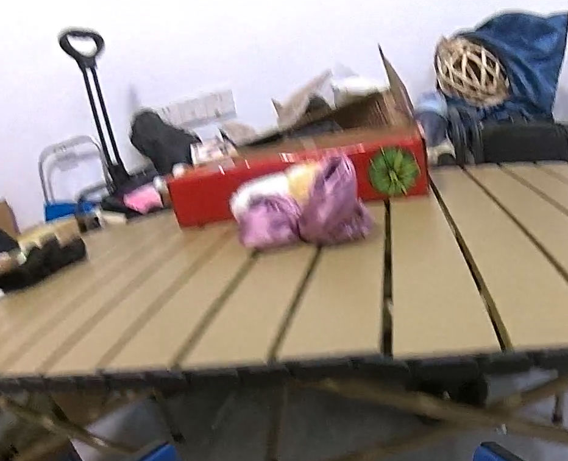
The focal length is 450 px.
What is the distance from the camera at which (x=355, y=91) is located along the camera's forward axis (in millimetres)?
917

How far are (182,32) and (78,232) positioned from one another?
0.753 metres

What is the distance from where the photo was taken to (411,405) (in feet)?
0.963

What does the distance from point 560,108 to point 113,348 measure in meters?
1.324

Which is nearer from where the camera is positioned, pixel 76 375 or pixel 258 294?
pixel 76 375

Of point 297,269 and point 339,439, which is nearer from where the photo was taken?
point 297,269

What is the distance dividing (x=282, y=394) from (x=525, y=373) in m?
0.309

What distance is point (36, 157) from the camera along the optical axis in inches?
59.37

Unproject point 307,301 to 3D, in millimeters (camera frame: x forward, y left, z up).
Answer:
(290, -15, -46)

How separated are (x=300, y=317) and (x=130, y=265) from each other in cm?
30.7

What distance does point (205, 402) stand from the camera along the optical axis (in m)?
1.065

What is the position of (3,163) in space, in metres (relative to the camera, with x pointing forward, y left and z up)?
(1.540, 1.100, 0.328)

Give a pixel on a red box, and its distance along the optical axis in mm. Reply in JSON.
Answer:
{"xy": [206, 197], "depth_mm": 587}

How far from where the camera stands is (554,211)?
391mm

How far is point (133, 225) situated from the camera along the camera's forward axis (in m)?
0.788

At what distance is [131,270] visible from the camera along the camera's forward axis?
485mm

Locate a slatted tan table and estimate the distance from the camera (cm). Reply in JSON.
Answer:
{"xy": [539, 276], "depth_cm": 25.8}

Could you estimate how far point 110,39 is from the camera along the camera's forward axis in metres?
1.344

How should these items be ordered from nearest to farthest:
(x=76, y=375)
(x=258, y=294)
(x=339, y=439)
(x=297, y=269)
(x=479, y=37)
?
(x=76, y=375), (x=258, y=294), (x=297, y=269), (x=339, y=439), (x=479, y=37)
